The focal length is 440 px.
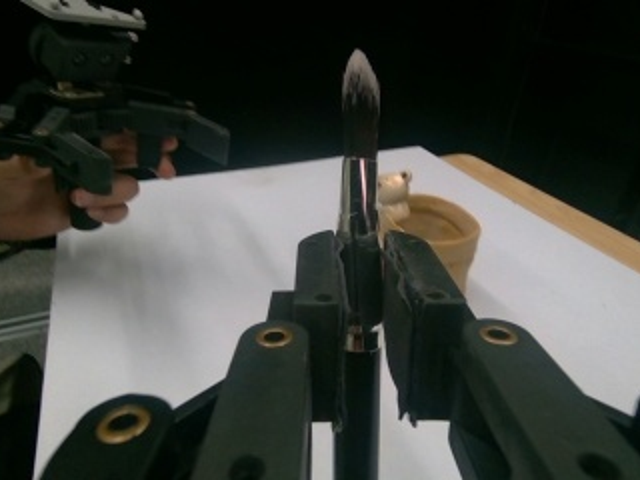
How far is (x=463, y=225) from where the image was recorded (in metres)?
0.334

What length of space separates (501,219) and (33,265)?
1.771 meters

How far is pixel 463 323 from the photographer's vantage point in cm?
7.2

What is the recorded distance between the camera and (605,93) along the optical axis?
1309 mm

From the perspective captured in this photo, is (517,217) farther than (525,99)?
No

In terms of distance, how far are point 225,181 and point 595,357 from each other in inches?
16.62

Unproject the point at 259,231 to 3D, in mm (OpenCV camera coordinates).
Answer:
(-62, -9, 444)

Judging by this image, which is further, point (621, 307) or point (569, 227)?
point (569, 227)

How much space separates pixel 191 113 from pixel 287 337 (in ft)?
0.963

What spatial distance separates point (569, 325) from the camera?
1.136ft

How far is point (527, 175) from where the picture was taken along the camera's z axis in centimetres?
153.4

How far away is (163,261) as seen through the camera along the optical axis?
15.36 inches

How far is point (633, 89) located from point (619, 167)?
0.241 m

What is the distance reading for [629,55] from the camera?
113.4 centimetres

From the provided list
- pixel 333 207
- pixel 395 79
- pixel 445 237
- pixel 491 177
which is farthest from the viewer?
pixel 395 79

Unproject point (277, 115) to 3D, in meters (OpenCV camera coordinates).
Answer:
(-0.110, -0.321, 1.116)

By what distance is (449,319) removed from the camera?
0.071 meters
